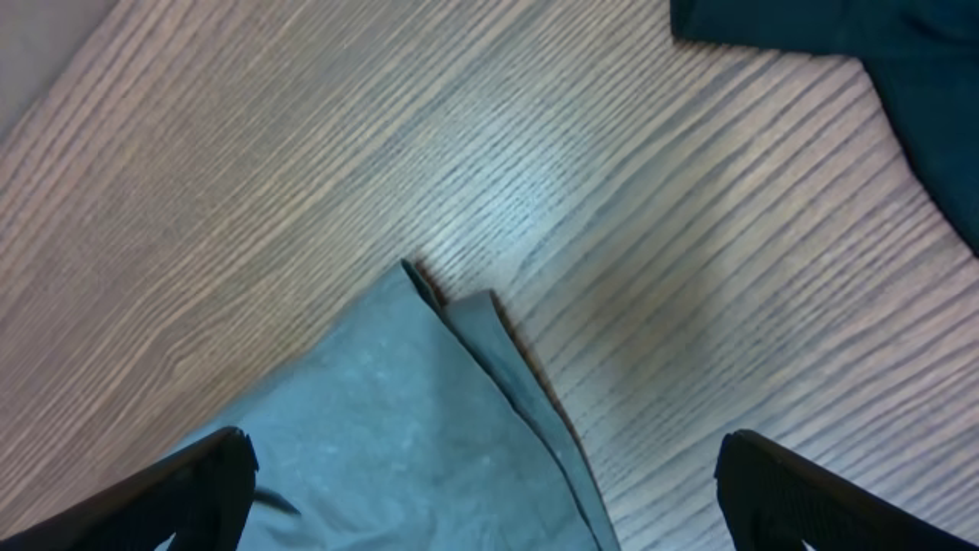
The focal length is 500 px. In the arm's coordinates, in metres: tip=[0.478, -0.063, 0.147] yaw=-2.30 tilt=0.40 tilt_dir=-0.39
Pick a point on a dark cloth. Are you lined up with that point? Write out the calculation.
Dark cloth: pixel (912, 37)
Spot straight below the gripper: (530, 327)
Error right in the image ≈ 0.161 m
Error up in the image ≈ 0.129 m
Image right, in the arm's axes = (cos(yaw), sin(yaw)) = (cos(-2.30), sin(-2.30)) = (-0.666, -0.746)
Image up, in the arm's axes = (-sin(yaw), cos(yaw)) = (0.746, -0.666)
Move = error right × image right + error up × image up = 0.161 × (-0.666, -0.746) + 0.129 × (0.746, -0.666) = (-0.011, -0.206) m
New position = tip + move = (0.478, -0.063) + (-0.011, -0.206) = (0.467, -0.269) m
Distance to move = √((-0.011)² + (-0.206)²) = 0.206 m
Lined up (within 0.02 m)? 0.206 ≥ 0.02, so no
